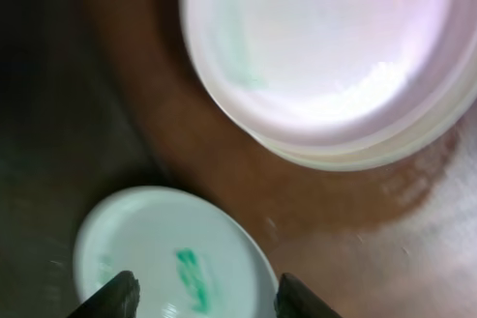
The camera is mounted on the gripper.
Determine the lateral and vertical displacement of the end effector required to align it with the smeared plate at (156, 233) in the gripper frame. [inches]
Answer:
1.7 in to the left; 3.5 in down.
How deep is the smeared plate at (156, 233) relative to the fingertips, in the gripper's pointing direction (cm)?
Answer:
15.4 cm.
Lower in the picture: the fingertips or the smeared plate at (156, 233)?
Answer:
The fingertips.
